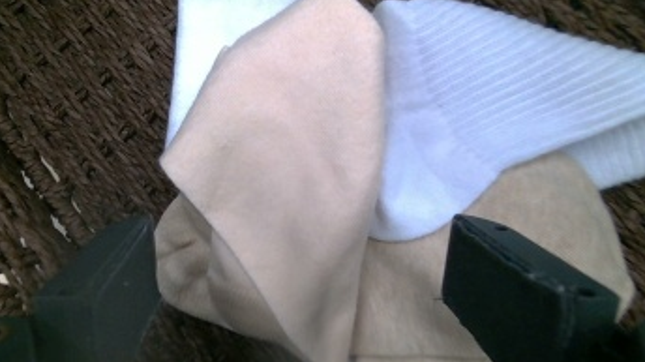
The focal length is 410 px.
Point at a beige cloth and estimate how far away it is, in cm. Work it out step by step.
Pixel: (270, 160)
Endpoints: (164, 168), (373, 201)
Apparent span = √((373 - 164)² + (201 - 168)²) = 212 px
True span ≈ 6.7 cm
Distance = focal length × true span / apparent span = 410 × 6.7 / 212 = 13.0 cm
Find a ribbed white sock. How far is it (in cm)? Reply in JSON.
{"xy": [510, 90], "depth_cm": 13.4}
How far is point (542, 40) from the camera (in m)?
0.130
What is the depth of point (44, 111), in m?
0.177
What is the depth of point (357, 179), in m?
0.125
